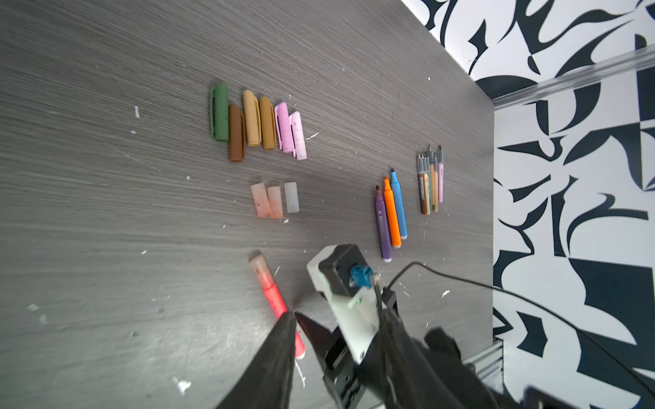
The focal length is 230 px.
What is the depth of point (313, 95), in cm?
33.0
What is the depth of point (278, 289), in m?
0.286
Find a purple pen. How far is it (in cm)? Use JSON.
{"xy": [380, 212], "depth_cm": 39.0}
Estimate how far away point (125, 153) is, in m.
0.205
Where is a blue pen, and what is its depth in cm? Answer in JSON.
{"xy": [394, 179], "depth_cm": 41.8}
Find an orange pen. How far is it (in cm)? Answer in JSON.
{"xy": [394, 230], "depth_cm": 40.8}
